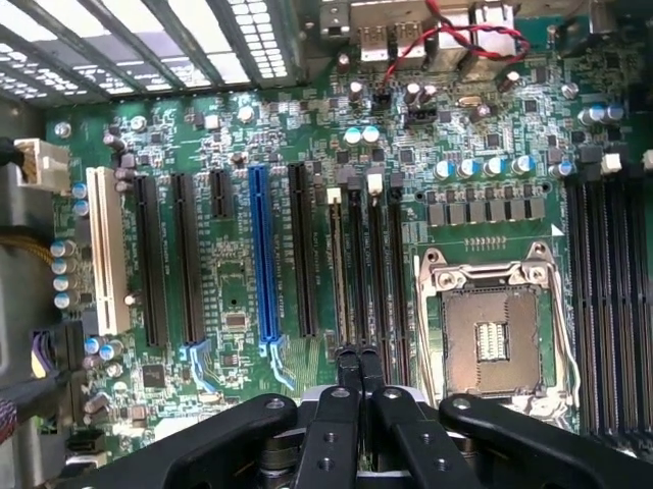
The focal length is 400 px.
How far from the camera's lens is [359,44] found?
0.20 m

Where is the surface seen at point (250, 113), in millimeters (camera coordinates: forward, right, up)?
(211, -40, 72)

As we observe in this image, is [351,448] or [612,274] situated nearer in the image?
[351,448]

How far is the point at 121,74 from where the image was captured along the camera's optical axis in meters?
0.19

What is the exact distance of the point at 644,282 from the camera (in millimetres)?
206

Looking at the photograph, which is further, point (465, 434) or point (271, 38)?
point (271, 38)

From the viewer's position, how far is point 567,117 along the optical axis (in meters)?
0.21

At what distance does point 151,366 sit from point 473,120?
21.5cm

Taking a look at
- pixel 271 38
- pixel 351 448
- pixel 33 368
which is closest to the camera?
pixel 351 448

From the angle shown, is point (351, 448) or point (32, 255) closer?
point (351, 448)

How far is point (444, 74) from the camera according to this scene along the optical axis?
0.21 metres

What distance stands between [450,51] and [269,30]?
0.284 ft

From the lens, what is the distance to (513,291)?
209mm

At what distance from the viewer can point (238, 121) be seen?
213mm

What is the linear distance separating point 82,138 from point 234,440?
0.20 m

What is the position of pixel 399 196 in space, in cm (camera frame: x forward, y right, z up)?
(19.8, 3.6, 2.6)

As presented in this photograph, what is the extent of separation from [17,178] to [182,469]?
0.599 feet

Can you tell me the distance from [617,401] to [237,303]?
0.678 ft

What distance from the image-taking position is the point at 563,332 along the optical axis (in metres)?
0.20

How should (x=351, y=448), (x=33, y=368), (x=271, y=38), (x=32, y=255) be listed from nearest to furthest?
(x=351, y=448), (x=271, y=38), (x=33, y=368), (x=32, y=255)

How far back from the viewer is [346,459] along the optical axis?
0.252ft

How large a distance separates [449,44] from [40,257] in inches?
9.07

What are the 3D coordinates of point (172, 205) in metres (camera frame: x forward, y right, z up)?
(0.206, -0.078, 0.023)
